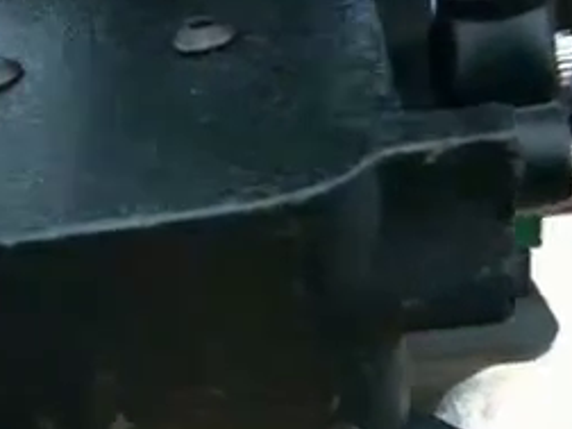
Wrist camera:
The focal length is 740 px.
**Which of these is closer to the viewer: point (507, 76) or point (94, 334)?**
point (94, 334)

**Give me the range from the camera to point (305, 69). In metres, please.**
0.069

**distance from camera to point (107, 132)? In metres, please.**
0.065

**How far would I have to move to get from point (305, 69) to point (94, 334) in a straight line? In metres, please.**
0.030

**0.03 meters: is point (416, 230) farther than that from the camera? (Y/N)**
Y

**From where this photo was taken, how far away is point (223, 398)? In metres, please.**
0.065

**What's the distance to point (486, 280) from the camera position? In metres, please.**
0.067

